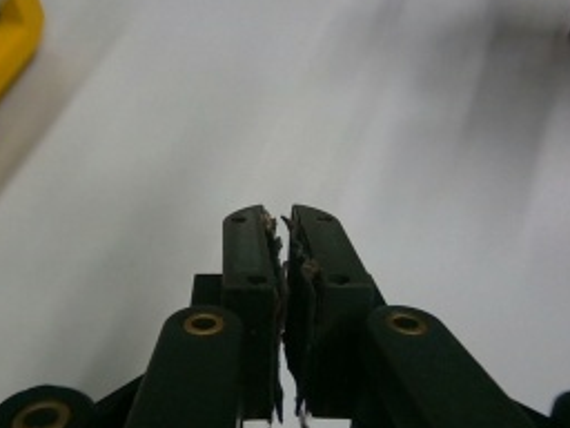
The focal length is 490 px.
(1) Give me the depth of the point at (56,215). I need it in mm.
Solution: Approximately 213mm.
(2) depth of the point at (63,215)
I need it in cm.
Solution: Approximately 21.3cm.
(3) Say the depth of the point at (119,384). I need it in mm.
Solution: Approximately 184mm.
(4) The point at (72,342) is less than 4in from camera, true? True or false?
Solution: False.
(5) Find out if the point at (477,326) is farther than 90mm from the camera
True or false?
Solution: True.
